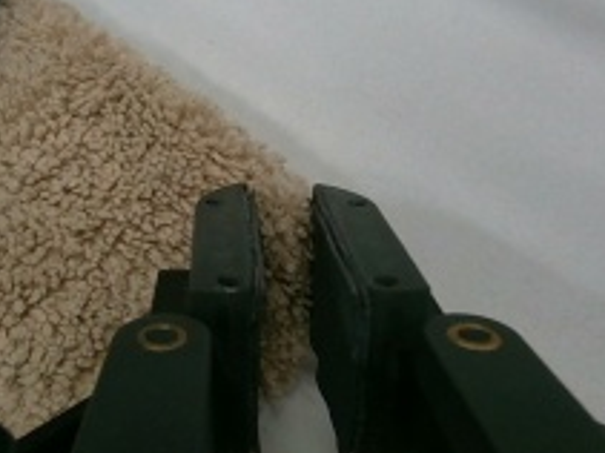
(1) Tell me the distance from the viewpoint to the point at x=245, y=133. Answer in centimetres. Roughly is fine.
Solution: Approx. 12 cm.
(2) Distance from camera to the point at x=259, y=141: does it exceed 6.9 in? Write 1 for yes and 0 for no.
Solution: 0
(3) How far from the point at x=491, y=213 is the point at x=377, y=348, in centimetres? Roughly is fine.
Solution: Approx. 6 cm.
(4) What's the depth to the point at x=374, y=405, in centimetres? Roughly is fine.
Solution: Approx. 8 cm.
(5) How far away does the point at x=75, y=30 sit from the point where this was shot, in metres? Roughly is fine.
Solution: Approx. 0.14 m.
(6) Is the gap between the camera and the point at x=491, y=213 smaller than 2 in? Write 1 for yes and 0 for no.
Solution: 0
